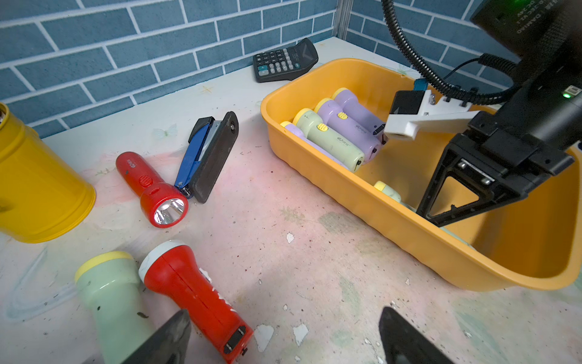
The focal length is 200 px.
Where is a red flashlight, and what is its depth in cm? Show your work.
Location: (195, 293)
Opposite edges: (151, 251), (248, 342)
Size in pixels = √((248 − 151)² + (342 − 251)²) = 133 px
True size ≈ 11.7 cm
Distance = focal length × true size ÷ size in pixels = 200 × 11.7 ÷ 133 = 17.6 cm
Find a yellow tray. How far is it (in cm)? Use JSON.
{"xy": [362, 205], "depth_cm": 23.3}
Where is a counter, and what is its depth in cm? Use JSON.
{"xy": [315, 252], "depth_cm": 24.3}
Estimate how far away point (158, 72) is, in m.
0.43
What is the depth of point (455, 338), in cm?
19.6
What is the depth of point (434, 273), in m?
0.23
